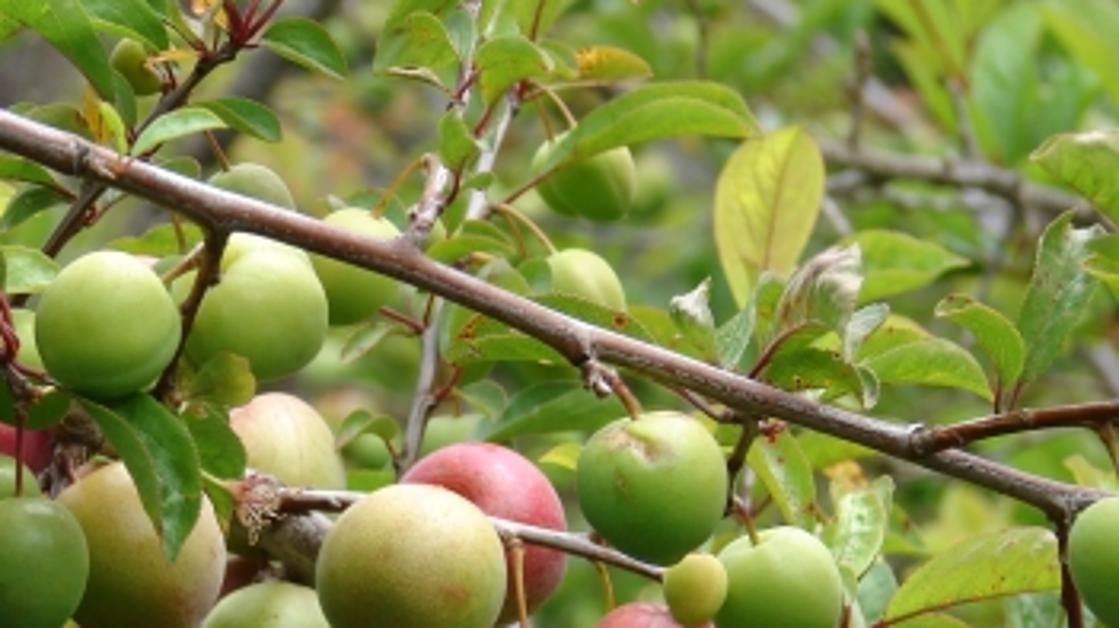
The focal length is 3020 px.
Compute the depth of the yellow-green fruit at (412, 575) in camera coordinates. 14.8 in.
